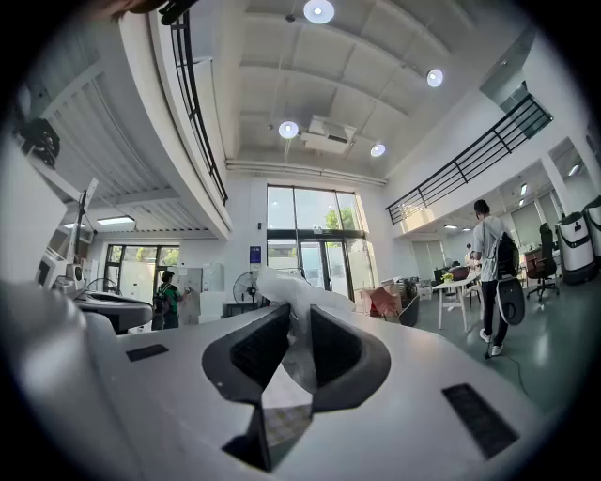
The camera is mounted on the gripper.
Compute the depth of the spot at <302, 128> in camera coordinates. Report lengths in m.
3.80
What's the range from the camera to the spot at <395, 269>? Report lengths in m.
4.54
Does the spot at <227, 194> appear closer to the camera than the spot at <202, 271> in this picture?
no
Between the spot at <217, 246> and the spot at <371, 303>, what's closest to the camera?
spot at <371, 303>
Where along the depth axis is the spot at <392, 248>, counting from the camera? Report lengths in m.
4.78
How distant is the spot at <217, 246> from the spot at <395, 269>? Report lengths in m.
5.83
What is the direct line distance between the spot at <302, 128> and the spot at <392, 248>? Report lengths in m.
5.19
